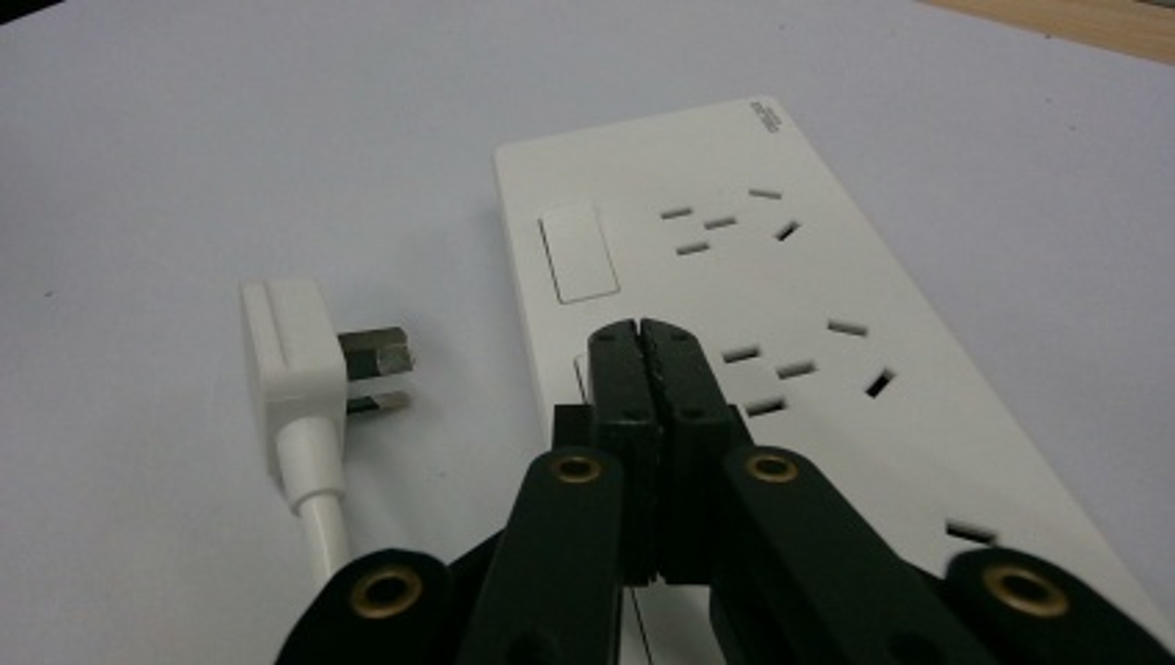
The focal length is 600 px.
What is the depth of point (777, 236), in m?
0.141
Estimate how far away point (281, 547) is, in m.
0.130
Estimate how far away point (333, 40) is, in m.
0.266
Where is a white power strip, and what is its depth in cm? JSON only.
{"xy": [774, 320], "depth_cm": 12.6}
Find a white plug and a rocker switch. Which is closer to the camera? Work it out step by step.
White plug: at (297, 364), depth ≈ 11.7 cm
Rocker switch: at (577, 253), depth ≈ 14.1 cm
Compare the depths: 11.7 < 14.1
Closer to the camera: white plug
